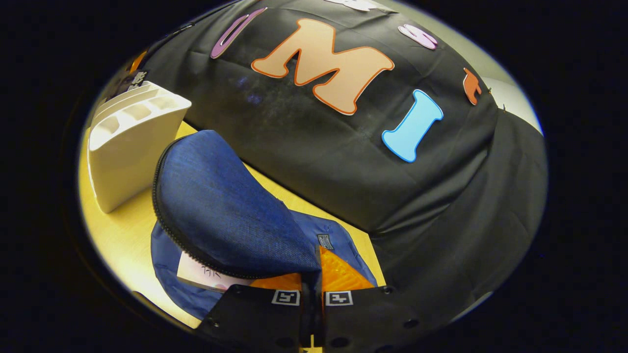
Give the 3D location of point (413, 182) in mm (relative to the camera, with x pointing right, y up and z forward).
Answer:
(380, -5, 506)

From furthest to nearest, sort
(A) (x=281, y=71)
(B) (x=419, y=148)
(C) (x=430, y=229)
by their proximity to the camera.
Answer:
(C) (x=430, y=229), (B) (x=419, y=148), (A) (x=281, y=71)

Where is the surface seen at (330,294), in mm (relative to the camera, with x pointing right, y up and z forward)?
(9, -71, 63)

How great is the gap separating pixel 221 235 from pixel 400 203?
615 mm

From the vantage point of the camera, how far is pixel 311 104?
40.6 centimetres

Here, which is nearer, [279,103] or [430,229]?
[279,103]

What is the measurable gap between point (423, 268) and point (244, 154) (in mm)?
942

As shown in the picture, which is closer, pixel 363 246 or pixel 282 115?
pixel 282 115

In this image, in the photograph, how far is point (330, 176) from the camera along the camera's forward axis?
0.51m

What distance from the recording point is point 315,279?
8.5 centimetres

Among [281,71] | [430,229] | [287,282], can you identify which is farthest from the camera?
[430,229]

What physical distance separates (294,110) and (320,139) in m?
0.13

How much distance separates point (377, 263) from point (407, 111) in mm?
582

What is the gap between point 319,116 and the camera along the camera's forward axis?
1.394ft

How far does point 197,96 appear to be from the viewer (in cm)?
37.5

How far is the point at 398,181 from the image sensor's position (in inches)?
20.06

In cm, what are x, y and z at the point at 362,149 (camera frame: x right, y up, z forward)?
(15.3, 11.4, 46.8)

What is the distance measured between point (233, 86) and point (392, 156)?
59.8 cm

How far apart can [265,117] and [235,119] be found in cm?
10.6

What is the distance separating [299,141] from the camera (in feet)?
1.51

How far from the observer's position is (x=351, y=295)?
0.06m

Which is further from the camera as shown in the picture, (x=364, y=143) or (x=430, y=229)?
(x=430, y=229)

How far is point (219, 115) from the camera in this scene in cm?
41.9
